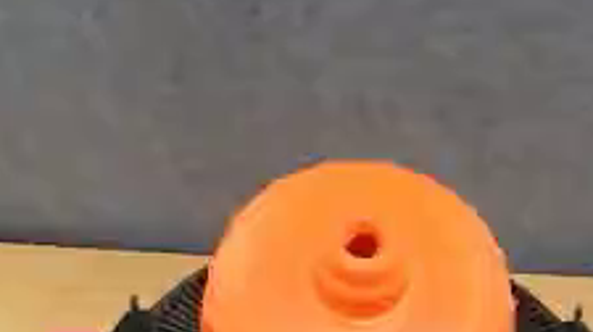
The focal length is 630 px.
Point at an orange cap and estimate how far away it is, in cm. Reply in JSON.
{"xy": [357, 312], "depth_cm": 12.2}
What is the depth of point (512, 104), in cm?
57.5
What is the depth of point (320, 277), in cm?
12.4
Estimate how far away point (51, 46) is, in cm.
55.4
